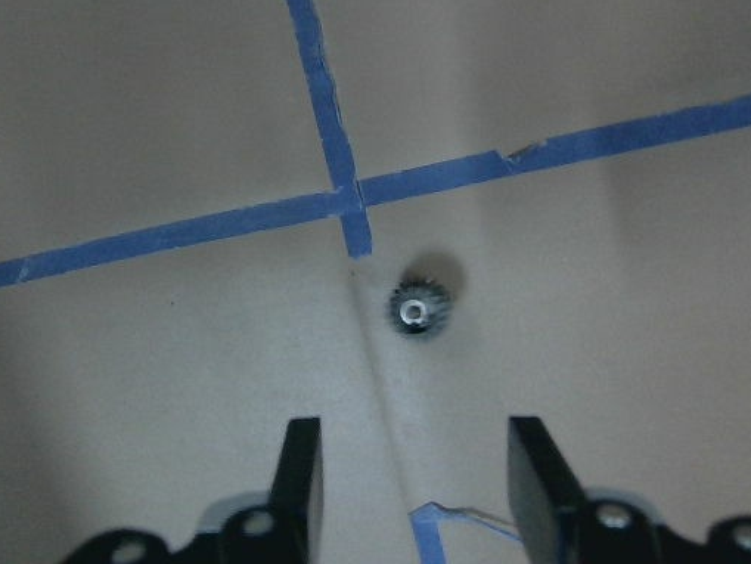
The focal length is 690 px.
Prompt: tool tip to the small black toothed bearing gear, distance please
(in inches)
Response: 3.6

